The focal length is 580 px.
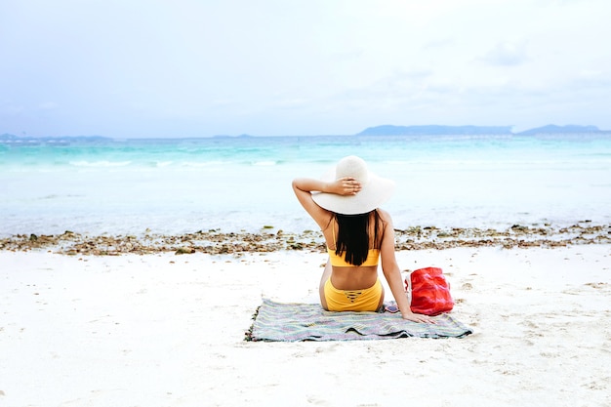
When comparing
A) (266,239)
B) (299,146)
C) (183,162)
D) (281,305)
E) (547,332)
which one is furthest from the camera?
(299,146)

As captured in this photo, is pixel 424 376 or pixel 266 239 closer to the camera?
pixel 424 376

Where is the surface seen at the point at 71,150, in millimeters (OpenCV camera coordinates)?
(-17142, -3865, 42875)

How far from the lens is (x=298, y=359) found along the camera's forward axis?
3.60 m

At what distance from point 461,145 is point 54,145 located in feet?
118

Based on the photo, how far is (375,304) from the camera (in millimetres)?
4637

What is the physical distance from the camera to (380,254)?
4.40m

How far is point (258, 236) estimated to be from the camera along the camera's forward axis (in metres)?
9.23

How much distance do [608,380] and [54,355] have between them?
3.34 m

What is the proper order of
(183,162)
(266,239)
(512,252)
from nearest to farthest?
1. (512,252)
2. (266,239)
3. (183,162)

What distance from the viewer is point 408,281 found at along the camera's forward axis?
4715 millimetres

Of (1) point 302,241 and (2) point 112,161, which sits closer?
(1) point 302,241

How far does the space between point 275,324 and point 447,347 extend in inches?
50.8

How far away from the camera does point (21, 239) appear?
30.7 ft

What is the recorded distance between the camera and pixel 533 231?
9.29 metres

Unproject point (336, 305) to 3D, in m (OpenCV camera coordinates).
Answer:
(0.25, 0.82, 4.66)

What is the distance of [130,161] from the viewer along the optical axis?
34531 mm

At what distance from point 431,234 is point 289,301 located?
4400 mm

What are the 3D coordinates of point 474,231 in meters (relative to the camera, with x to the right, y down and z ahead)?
(2.72, 0.45, 9.39)

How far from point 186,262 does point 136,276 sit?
876mm

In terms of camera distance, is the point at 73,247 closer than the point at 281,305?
No

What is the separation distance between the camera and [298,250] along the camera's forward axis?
7938mm

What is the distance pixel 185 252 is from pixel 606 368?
17.9 ft
